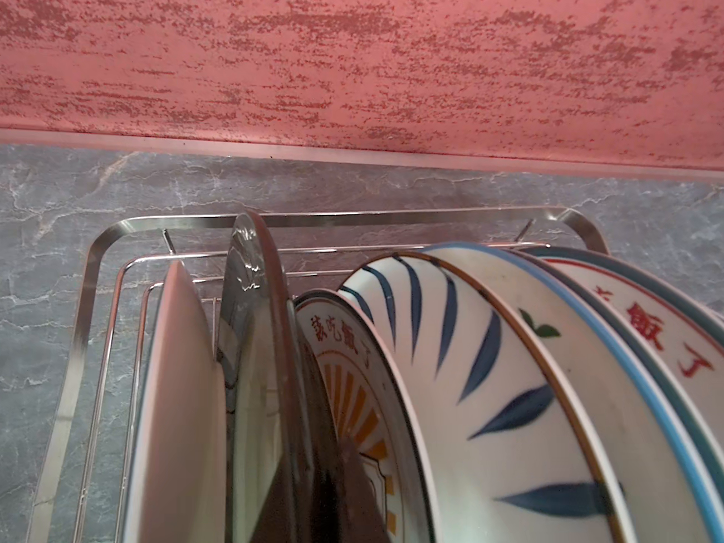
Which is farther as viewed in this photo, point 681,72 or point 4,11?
point 681,72

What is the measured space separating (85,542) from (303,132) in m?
0.36

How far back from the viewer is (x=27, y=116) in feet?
1.09

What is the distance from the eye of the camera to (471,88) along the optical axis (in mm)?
346

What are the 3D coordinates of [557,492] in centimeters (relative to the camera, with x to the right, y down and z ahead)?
(5.3, 5.7, 11.6)

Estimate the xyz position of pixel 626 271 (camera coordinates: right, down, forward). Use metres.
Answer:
(0.100, -0.001, 0.160)

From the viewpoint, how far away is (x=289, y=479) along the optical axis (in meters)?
0.07

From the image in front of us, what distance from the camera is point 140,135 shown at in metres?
0.37

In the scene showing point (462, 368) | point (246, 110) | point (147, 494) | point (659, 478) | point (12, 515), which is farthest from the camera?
point (246, 110)

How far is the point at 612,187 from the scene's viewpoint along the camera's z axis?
1.397 feet

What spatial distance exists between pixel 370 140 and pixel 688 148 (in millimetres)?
349

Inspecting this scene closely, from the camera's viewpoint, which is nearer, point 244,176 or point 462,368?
point 462,368

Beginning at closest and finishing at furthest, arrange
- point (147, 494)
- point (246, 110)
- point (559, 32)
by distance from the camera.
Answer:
point (147, 494), point (559, 32), point (246, 110)

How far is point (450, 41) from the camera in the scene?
300 millimetres

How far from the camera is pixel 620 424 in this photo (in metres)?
0.12

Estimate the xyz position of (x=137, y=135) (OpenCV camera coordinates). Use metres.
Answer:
(-0.241, -0.136, 0.366)

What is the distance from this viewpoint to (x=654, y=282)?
0.498 ft

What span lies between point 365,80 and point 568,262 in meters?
0.23

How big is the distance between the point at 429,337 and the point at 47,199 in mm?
356

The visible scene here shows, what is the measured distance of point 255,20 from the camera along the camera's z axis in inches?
10.50

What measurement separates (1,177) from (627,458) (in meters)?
0.47

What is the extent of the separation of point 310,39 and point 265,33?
0.04 metres
